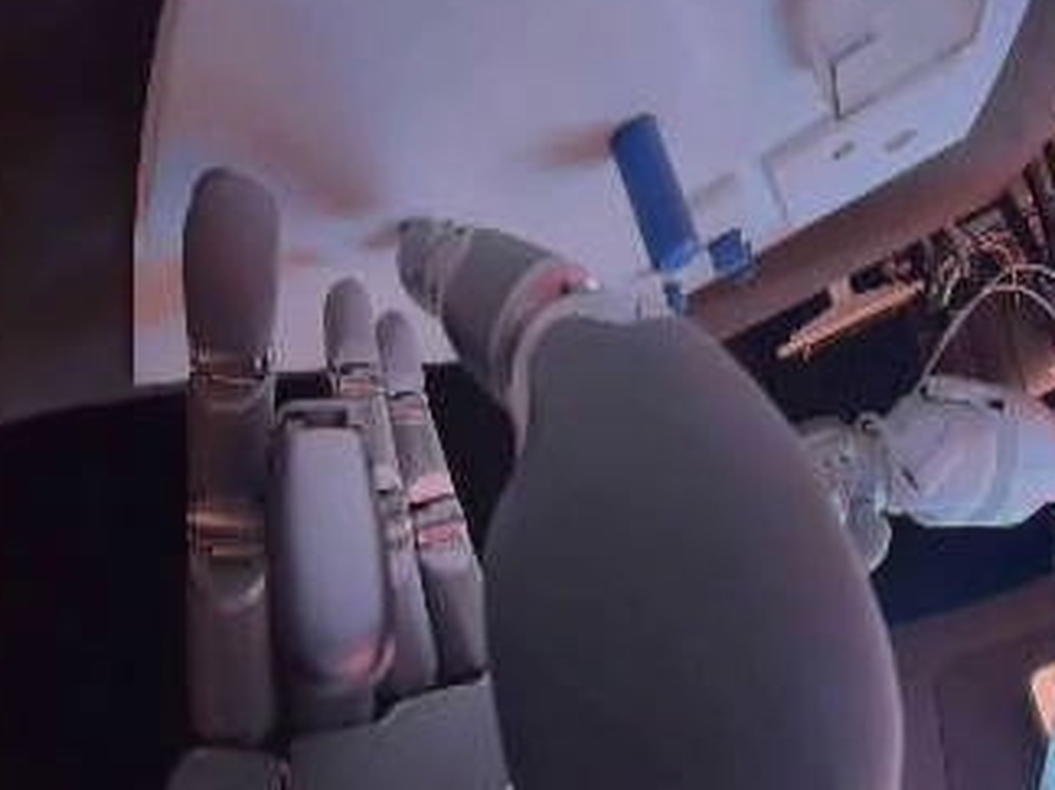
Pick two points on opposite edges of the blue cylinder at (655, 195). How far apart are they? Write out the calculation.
Real size ≈ 4.0 cm
Opposite edges: (630, 123), (681, 267)
Size in pixels = √((681 - 630)² + (267 - 123)²) = 153 px
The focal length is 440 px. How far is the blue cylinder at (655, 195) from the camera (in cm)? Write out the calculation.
Distance from the camera = focal length · real size / size in pixels = 440 · 4.0 / 153 = 11.5 cm
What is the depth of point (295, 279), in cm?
13.9
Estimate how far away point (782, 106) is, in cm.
14.7
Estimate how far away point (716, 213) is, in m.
0.219
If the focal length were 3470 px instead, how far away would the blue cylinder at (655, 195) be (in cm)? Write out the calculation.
Distance from the camera = focal length · real size / size in pixels = 3470 · 4.0 / 153 = 90.7 cm
